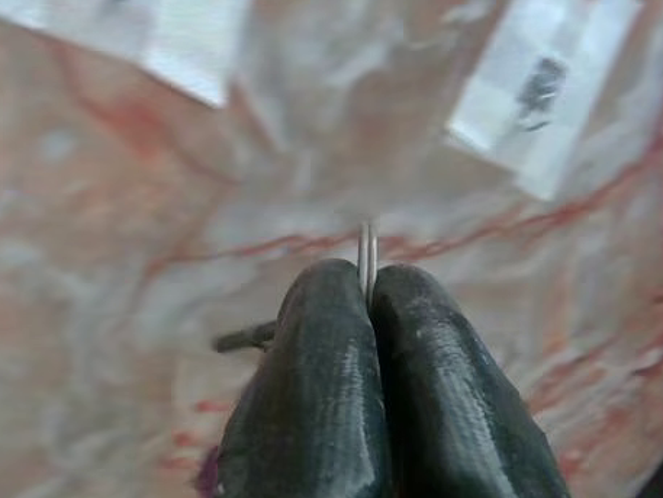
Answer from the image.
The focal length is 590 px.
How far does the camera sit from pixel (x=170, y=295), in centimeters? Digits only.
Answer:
25.0
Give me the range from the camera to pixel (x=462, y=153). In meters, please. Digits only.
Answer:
0.295
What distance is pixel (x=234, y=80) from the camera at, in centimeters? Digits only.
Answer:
21.9
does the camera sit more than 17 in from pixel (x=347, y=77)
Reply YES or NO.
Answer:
NO.
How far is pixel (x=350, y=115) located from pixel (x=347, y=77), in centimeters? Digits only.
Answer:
1.7
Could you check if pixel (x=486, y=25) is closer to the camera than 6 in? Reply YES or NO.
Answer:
NO.
